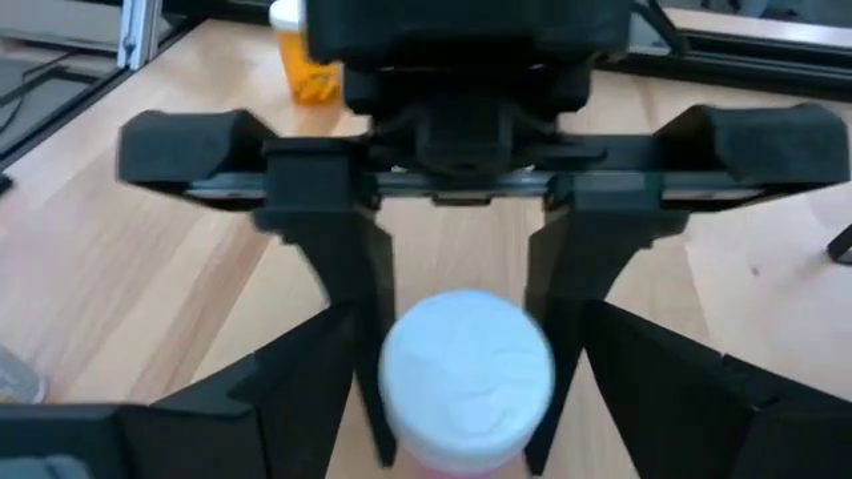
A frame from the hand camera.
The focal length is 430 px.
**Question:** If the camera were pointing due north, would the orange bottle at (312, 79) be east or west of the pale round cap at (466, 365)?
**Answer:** west

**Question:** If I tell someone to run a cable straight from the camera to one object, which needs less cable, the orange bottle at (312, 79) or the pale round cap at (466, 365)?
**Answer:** the pale round cap

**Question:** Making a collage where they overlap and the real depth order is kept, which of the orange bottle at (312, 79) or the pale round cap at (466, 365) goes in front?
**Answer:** the pale round cap

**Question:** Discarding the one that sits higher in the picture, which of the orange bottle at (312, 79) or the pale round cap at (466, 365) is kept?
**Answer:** the pale round cap

